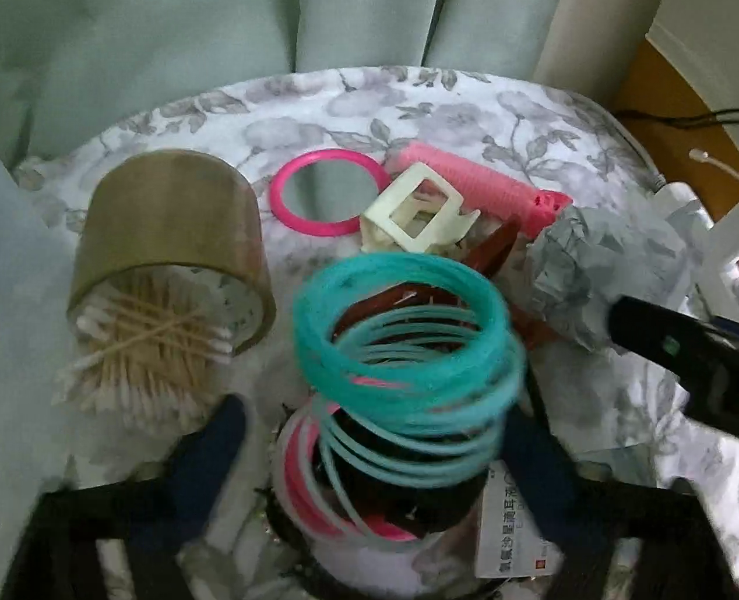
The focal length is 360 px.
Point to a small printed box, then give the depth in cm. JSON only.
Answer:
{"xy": [514, 532], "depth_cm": 9.7}

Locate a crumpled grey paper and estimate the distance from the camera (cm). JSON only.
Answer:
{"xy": [590, 276], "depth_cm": 12.0}

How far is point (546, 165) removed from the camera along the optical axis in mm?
226

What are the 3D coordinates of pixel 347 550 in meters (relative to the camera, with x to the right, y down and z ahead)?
(-0.009, 0.100, 0.118)

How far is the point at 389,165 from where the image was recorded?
216mm

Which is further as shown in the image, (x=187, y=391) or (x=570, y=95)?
(x=570, y=95)

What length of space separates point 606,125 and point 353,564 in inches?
15.88

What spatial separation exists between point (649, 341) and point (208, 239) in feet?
0.494

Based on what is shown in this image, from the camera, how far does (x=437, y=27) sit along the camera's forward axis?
0.752ft

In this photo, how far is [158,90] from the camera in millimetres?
226

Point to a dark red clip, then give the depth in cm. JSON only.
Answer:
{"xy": [502, 253], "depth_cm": 15.9}

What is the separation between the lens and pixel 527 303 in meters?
0.164

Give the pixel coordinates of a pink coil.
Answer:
(310, 480)

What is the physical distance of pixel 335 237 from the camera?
188 mm

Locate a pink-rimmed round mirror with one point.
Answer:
(330, 191)

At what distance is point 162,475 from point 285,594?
93 mm

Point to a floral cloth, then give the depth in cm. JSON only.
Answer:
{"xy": [456, 113], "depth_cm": 25.1}

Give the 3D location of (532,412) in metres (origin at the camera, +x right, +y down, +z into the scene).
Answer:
(0.074, 0.050, 0.144)

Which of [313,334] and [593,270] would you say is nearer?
[313,334]

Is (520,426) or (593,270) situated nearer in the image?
(520,426)

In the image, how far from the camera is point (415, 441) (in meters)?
0.087

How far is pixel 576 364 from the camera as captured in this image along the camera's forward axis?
15.7 cm

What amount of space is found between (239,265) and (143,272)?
0.042 m
